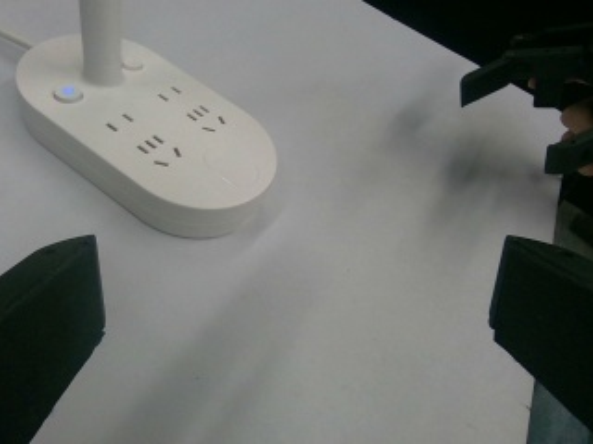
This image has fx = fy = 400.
| the lit blue button seen at (x=67, y=93) observed depth (cm) | 22.6 |
| larger camera distance the point at (x=45, y=293) or the lamp stem seen at (x=100, y=36) | lamp stem seen at (x=100, y=36) |
| spatial distance the lit blue button seen at (x=67, y=93) to the point at (x=41, y=370) (cm) | 21.3 |
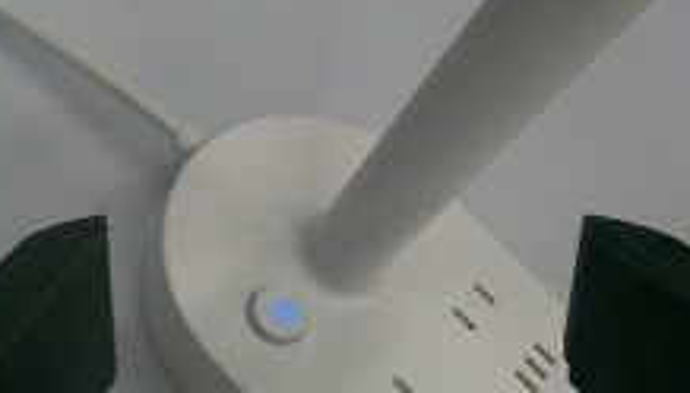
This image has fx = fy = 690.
| the round button seen at (x=283, y=312) observed depth (cm) | 17.2 |
| larger camera distance the point at (x=302, y=163) or the point at (x=659, y=191) | point at (x=659, y=191) |
| spatial distance the point at (x=68, y=36) to the point at (x=387, y=42) (cm) | 13.5 |
